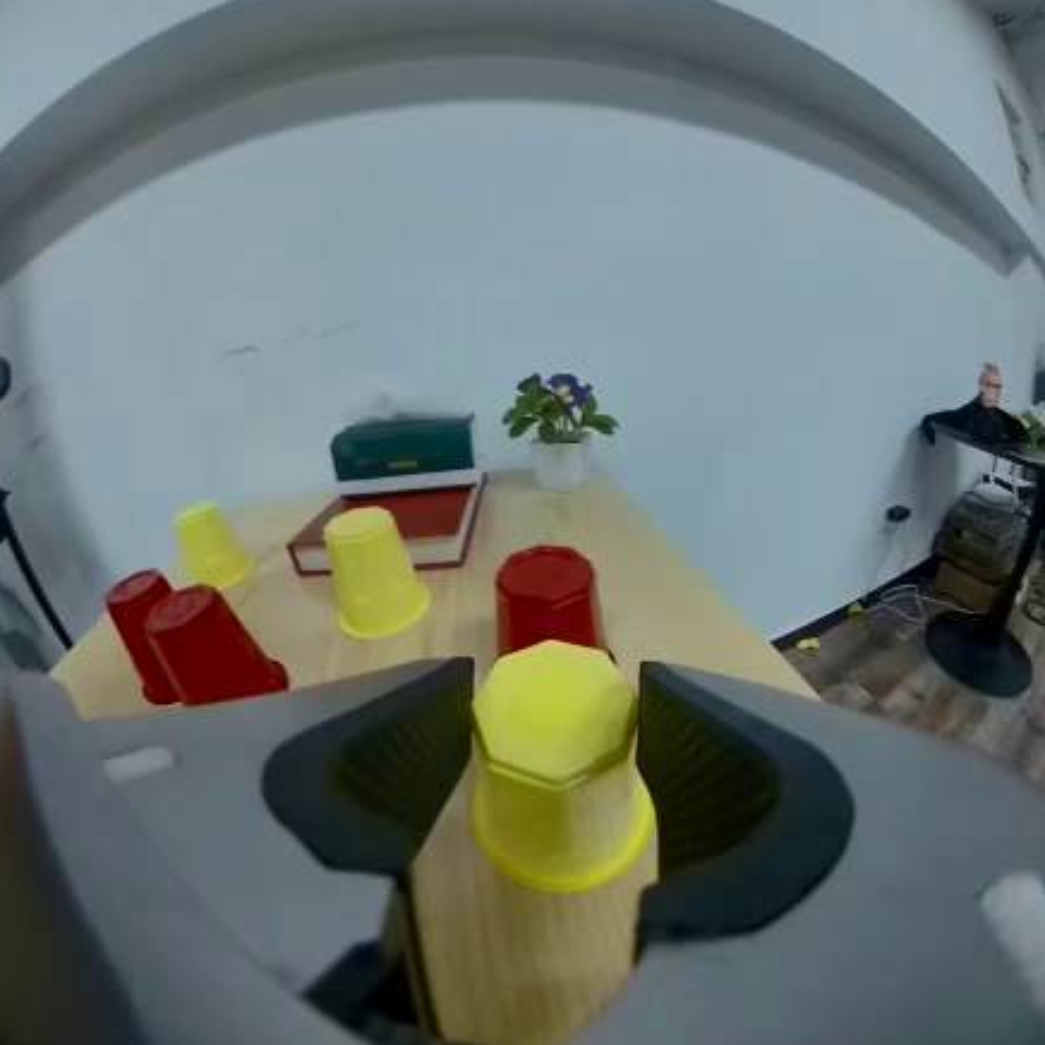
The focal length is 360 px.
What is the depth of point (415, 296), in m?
0.473
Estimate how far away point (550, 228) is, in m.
0.483
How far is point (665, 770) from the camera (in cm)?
8.3
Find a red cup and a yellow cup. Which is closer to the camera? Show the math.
Red cup: pixel (547, 593), depth ≈ 15.6 cm
Yellow cup: pixel (557, 772), depth ≈ 8.4 cm
Depths: 8.4 < 15.6
Closer to the camera: yellow cup
